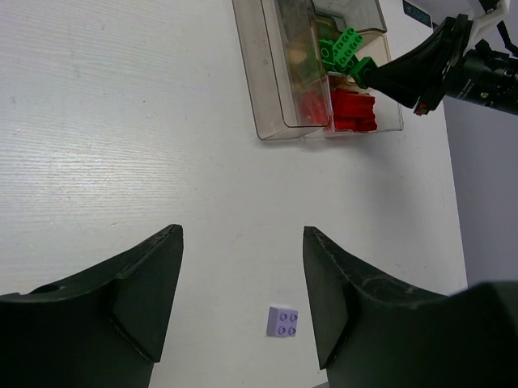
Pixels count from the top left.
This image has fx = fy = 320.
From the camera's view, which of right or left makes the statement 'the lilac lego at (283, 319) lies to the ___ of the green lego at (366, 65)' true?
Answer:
left
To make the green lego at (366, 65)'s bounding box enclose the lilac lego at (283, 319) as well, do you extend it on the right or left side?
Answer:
left
